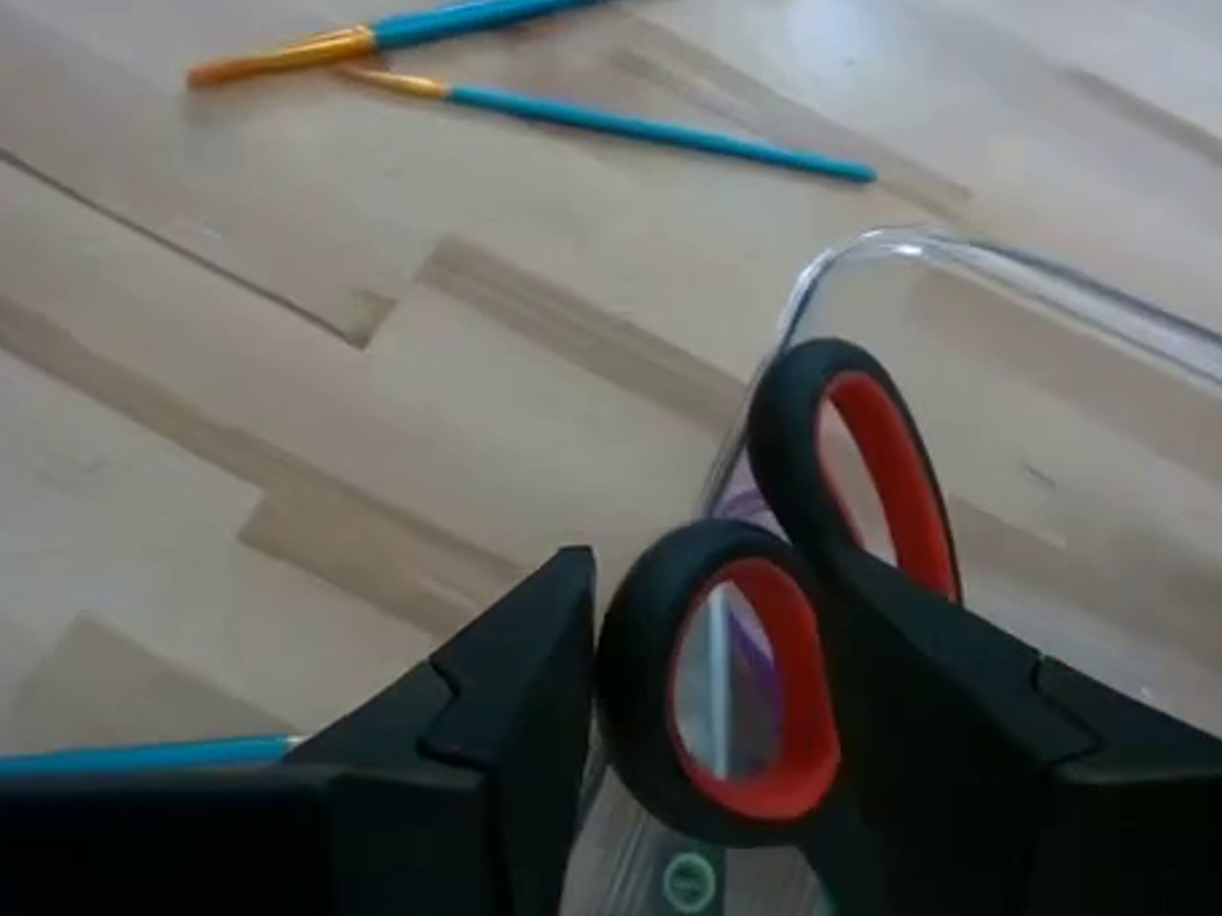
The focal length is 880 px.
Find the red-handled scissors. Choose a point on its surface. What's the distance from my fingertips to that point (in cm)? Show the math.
Where the fingertips would meet: at (728, 598), depth ≈ 10.9 cm
Red-handled scissors: at (788, 804), depth ≈ 12.3 cm
Forward = object depth − fingertip depth = 12.3 − 10.9 = 1.4 cm
Right of the fingertips ≈ 1.0 cm
Down from the fingertips ≈ 3.2 cm
Distance = √(forward² + right² + down²) = √(1.4² + 1.0² + 3.2²) = 3.6 cm
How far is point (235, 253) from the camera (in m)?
0.23
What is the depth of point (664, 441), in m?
0.24
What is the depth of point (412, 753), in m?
0.06
